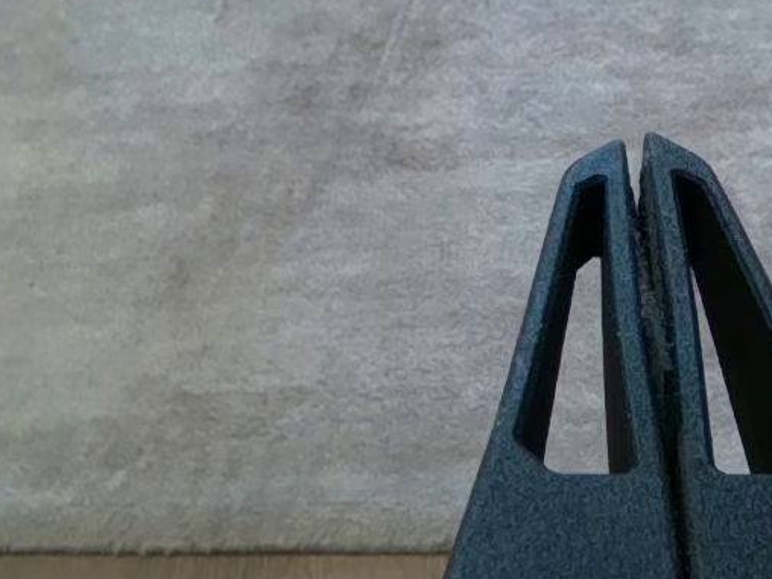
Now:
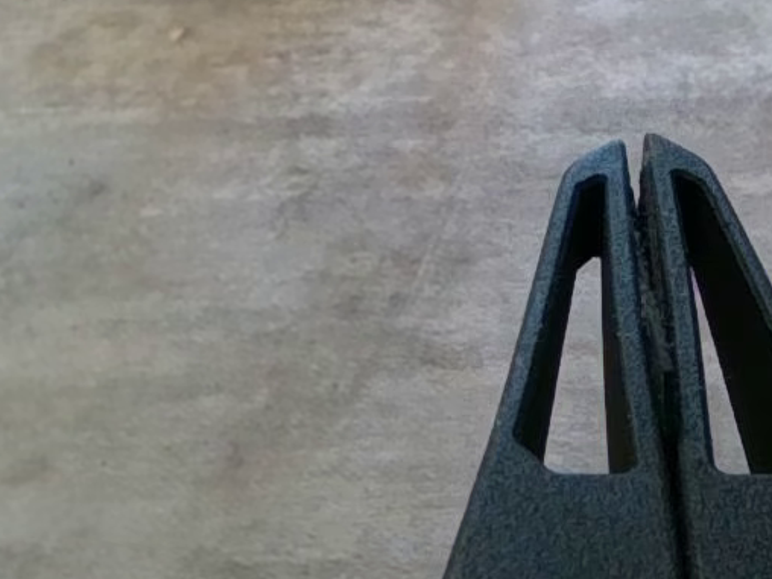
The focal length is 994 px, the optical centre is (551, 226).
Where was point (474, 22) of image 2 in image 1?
out of view
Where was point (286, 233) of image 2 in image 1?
[226, 15]
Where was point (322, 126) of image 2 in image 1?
out of view
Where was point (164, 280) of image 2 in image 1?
[88, 73]
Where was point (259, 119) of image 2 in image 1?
out of view
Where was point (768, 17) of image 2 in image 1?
out of view
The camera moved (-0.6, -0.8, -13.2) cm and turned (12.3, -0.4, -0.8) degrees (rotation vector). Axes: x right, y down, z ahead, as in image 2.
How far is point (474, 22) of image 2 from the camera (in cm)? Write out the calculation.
Match in image 1: out of view, so can't triangulate
Depth ≈ 129.3 cm
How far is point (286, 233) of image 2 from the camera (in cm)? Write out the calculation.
Match in image 1: (226, 15)
Lens distortion: small
With the camera's turn undone = (226, 15) rotated by (-12.3, 0.4, 0.8) degrees = (242, 227)
Parallax in x = 242 - 286 = -44 px
Pixels from centre = 242 - 551 = -309 px
Depth = (focal length * move right - pixels from centre * move ahead) / parallax = (994 * (-0.6) - (-309) * (-13.2)) / (-44) = (-596.4 - 4078.8) / (-44) = -4675.2 / (-44) = 106.3 cm
